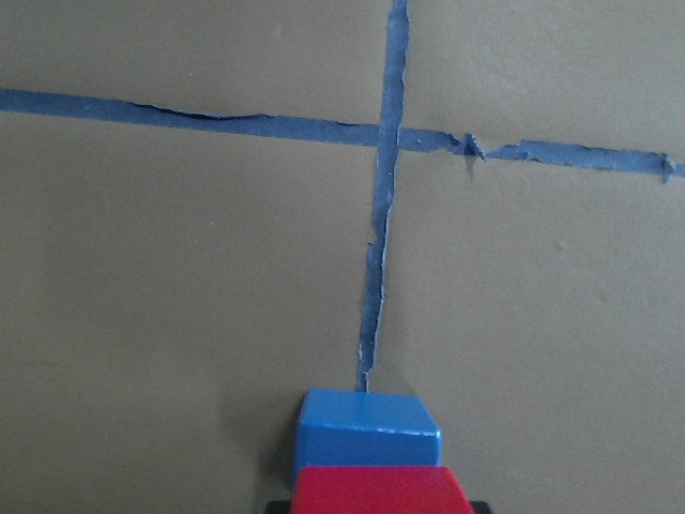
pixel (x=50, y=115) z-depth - 22.1 cm
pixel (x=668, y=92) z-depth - 22.6 cm
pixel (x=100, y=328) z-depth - 21.8 cm
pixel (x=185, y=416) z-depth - 21.8 cm
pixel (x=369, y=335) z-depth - 22.0 cm
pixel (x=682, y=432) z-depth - 22.2 cm
